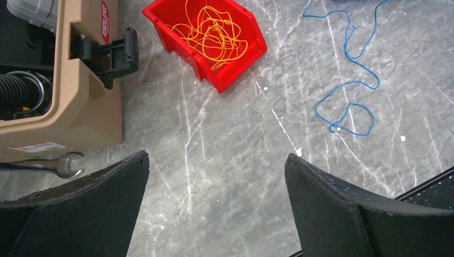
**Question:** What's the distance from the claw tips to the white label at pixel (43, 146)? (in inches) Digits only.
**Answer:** 12.2

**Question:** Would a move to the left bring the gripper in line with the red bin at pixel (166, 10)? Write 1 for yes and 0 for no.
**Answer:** 1

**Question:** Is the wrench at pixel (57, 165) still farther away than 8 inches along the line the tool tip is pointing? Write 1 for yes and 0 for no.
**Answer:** 0

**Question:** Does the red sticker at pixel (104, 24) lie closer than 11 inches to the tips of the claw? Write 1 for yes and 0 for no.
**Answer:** 0

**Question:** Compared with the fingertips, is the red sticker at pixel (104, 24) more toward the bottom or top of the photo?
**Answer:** top

